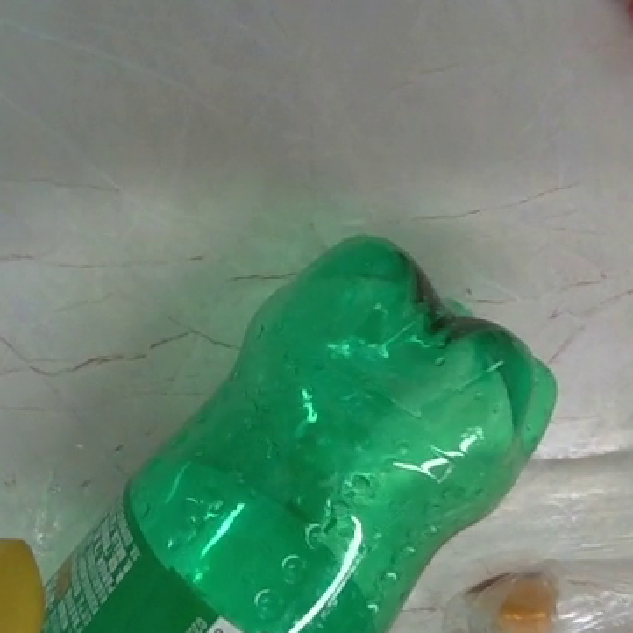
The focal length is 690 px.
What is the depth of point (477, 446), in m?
0.12
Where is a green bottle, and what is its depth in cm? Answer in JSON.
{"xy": [328, 488], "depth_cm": 11.7}
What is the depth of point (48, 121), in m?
0.14
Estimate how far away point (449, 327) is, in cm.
12.3
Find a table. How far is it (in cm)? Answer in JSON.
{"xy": [162, 102], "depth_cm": 14.9}
